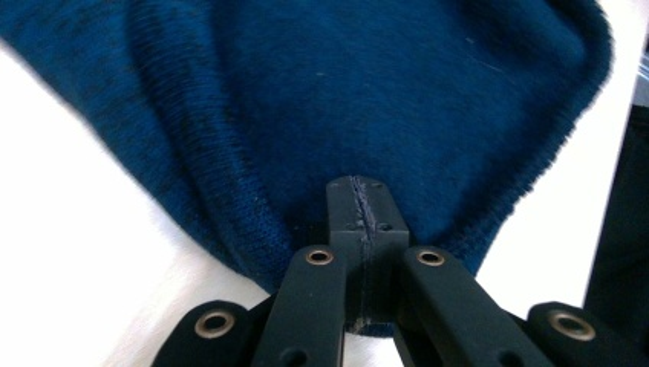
(1) distance from camera to the spot at <297, 107>? No need to be exact.
Solution: It's roughly 11 centimeters from the lens.
(2) distance from camera to the spot at <335, 188>? No need to be exact.
Solution: It's roughly 10 centimeters from the lens.
(3) distance from camera to the spot at <49, 176>? No need to be exact.
Solution: It's roughly 11 centimeters from the lens.
(4) distance from camera to the spot at <368, 248>? No need to be exact.
Solution: It's roughly 8 centimeters from the lens.
(5) distance from camera to the spot at <504, 101>? No need to be exact.
Solution: It's roughly 14 centimeters from the lens.
